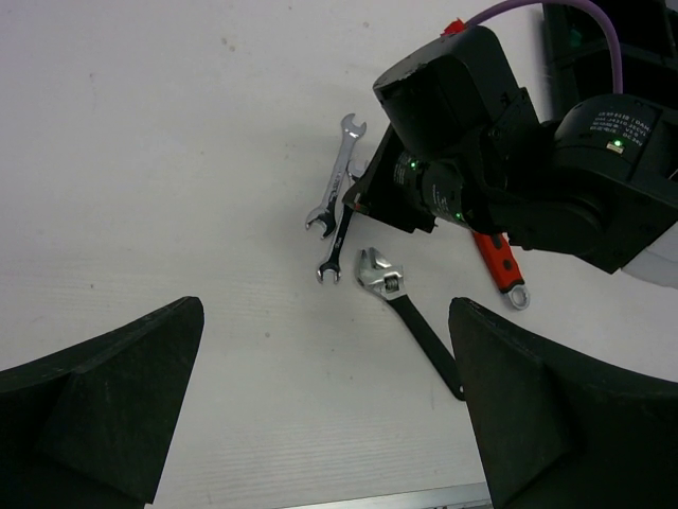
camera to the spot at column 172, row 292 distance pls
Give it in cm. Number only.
36.5
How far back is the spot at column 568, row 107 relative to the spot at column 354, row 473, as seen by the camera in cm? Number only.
17.9
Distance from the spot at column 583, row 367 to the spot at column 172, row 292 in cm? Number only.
34.6
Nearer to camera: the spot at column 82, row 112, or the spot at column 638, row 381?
spot at column 638, row 381
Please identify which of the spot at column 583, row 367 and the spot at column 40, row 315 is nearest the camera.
spot at column 583, row 367
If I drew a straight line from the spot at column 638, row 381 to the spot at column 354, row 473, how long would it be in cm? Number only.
35.6
